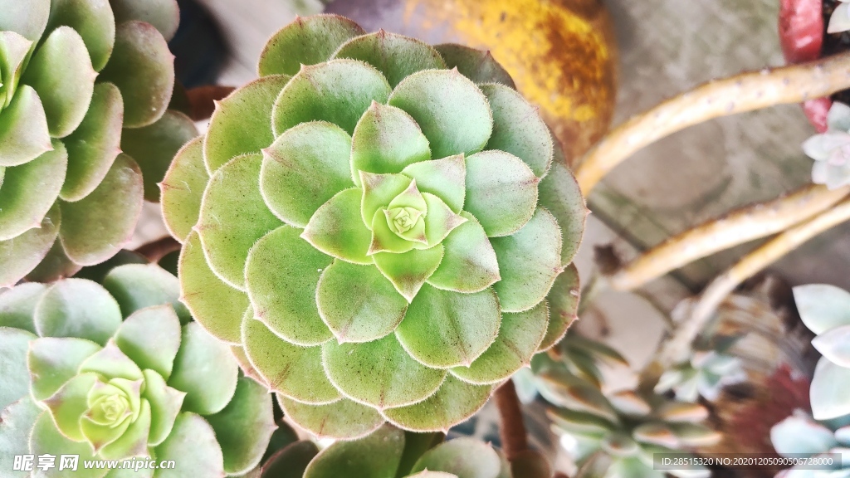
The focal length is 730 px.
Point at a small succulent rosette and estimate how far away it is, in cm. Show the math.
Pixel: (376, 226)
Edges: (246, 87), (508, 376)
Span in pixels = √((508 - 246)² + (376 - 87)²) = 390 px
Actual span ≈ 10.2 cm
Distance from the camera = focal length · actual span / span in pixels = 730 · 10.2 / 390 = 19.1 cm
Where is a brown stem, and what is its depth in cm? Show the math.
Pixel: (510, 421)
Edges: (505, 382), (516, 457)
Span in pixels = √((516 - 505)² + (457 - 382)²) = 76 px
Actual span ≈ 2.8 cm
Distance from the camera = focal length · actual span / span in pixels = 730 · 2.8 / 76 = 26.9 cm
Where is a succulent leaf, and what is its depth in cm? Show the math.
Pixel: (234, 217)
Edges: (225, 281), (242, 156)
Span in pixels = √((242 - 225)² + (281 - 156)²) = 126 px
Actual span ≈ 3.3 cm
Distance from the camera = focal length · actual span / span in pixels = 730 · 3.3 / 126 = 19.1 cm
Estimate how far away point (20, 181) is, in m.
0.215
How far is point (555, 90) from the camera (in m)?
0.309
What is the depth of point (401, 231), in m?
0.189
